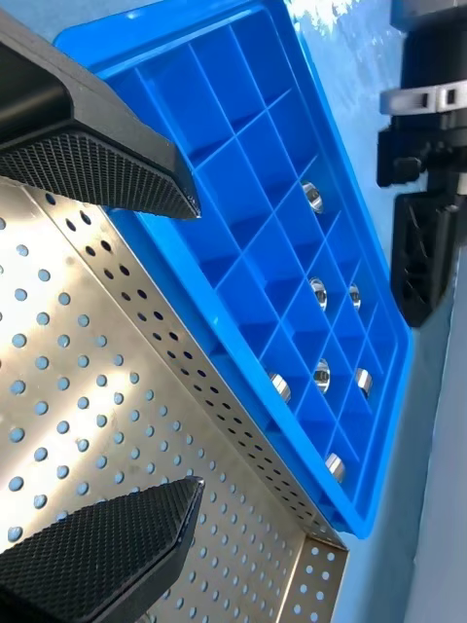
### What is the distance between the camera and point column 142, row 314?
21.7 centimetres

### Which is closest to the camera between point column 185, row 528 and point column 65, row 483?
point column 185, row 528

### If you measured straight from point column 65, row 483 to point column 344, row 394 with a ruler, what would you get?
23.4 centimetres

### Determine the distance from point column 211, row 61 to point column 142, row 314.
19.0 centimetres

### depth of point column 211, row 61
27.1 centimetres

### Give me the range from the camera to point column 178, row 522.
8.4 centimetres

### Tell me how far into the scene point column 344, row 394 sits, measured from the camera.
33.7 centimetres

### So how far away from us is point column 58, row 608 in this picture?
6.0 centimetres

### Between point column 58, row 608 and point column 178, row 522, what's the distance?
2.8 centimetres

